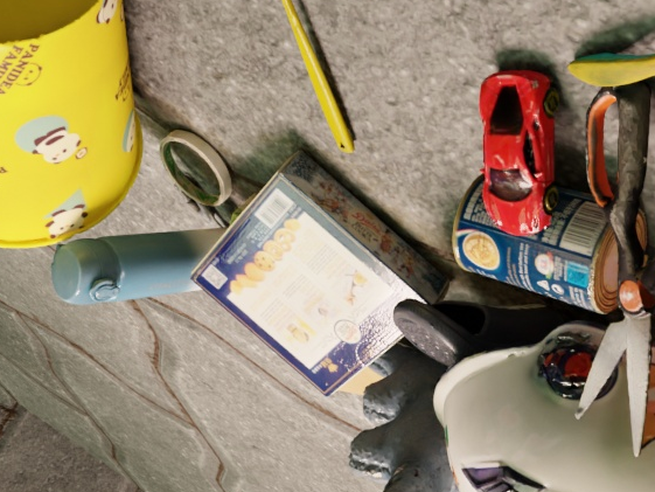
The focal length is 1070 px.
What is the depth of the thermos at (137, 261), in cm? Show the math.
Edges: (51, 267), (208, 252)
Physical span parallel to the image plane ≈ 15.4 cm
Apparent span = √((208 − 51)² + (267 − 252)²) = 158 px
Distance = focal length × physical span ÷ apparent span = 1070 × 15.4 ÷ 158 = 104.3 cm
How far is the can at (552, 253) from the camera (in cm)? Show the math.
Edges: (456, 212), (618, 265)
Physical span parallel to the image plane ≈ 11.7 cm
Apparent span = √((618 − 456)² + (265 − 212)²) = 170 px
Distance = focal length × physical span ÷ apparent span = 1070 × 11.7 ÷ 170 = 73.6 cm
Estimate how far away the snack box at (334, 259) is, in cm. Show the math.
Edges: (241, 211), (393, 346)
Physical span parallel to the image plane ≈ 18.7 cm
Apparent span = √((393 − 241)² + (346 − 211)²) = 203 px
Distance = focal length × physical span ÷ apparent span = 1070 × 18.7 ÷ 203 = 98.6 cm
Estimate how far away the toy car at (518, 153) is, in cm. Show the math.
Edges: (519, 69), (519, 236)
Physical span parallel to the image plane ≈ 10.6 cm
Apparent span = 236 − 69 = 167 px
Distance = focal length × physical span ÷ apparent span = 1070 × 10.6 ÷ 167 = 67.9 cm
